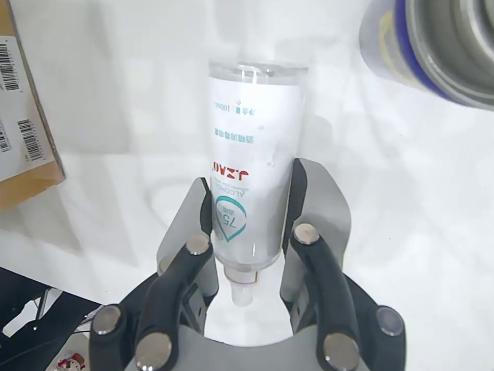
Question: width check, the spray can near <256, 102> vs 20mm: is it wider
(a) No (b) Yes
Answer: b

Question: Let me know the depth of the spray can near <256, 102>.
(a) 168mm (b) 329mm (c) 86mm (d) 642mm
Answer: c

